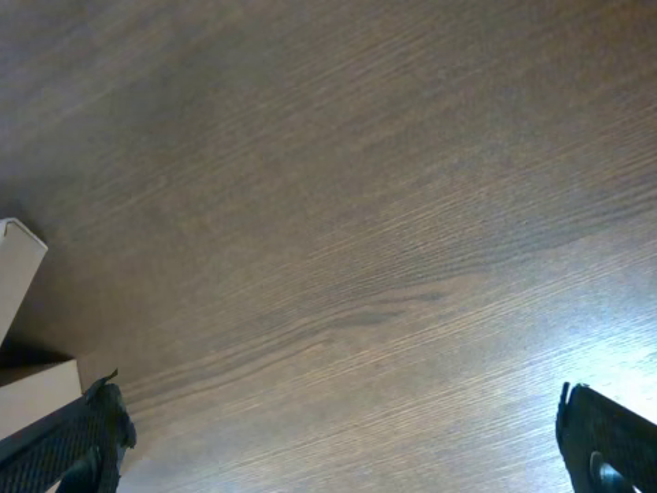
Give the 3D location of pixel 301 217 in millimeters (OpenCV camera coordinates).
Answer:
(-21, -24, 369)

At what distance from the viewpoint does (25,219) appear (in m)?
0.419

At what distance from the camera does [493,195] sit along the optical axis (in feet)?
1.115

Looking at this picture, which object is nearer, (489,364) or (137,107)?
(489,364)

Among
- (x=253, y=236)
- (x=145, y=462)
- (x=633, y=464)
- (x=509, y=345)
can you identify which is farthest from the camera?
(x=145, y=462)

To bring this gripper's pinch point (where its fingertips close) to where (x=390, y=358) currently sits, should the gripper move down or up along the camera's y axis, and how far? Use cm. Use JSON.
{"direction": "down", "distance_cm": 5.6}

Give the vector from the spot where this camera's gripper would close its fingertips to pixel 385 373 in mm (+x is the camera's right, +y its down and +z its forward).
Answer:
(43, 69, 267)

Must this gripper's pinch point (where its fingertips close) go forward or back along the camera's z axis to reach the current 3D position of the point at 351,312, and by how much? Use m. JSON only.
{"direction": "forward", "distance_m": 0.270}

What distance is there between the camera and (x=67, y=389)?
0.398 metres

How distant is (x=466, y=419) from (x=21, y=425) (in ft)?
1.130

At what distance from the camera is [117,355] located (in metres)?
0.407

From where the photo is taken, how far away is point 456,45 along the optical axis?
340mm

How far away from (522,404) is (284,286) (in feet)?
0.698

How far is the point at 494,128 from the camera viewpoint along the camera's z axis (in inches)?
13.29

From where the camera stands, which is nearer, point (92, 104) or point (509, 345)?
point (509, 345)

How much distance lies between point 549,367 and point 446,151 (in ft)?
0.613

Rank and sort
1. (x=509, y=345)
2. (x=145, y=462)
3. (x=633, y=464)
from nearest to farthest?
(x=633, y=464), (x=509, y=345), (x=145, y=462)

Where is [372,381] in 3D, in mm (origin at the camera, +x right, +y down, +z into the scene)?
(37, 111, 364)

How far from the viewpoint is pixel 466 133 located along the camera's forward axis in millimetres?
342

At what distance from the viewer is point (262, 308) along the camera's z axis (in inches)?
14.93

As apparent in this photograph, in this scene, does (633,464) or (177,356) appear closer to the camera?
(633,464)

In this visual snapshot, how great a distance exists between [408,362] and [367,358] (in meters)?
0.033

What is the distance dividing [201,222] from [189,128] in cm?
8.2

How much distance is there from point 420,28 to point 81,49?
0.298 metres

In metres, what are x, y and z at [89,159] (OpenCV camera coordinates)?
(-0.213, -0.078, 0.404)

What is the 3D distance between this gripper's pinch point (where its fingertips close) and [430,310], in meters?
0.270

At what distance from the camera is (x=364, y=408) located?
1.203 ft
